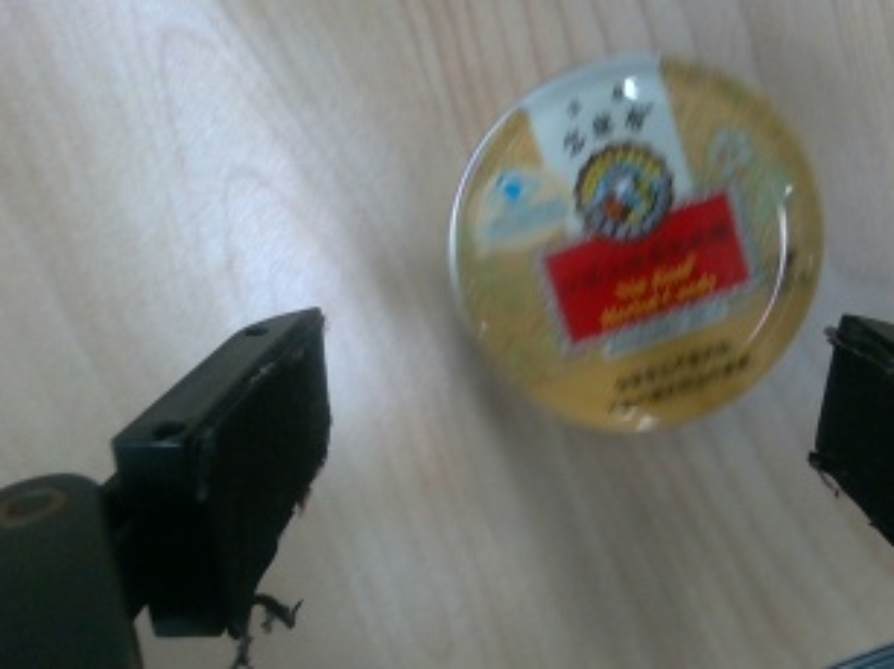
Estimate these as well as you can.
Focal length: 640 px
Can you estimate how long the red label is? 3.6 centimeters.
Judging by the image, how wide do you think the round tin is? 7.0 centimeters.
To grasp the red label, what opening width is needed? 1.4 centimeters.
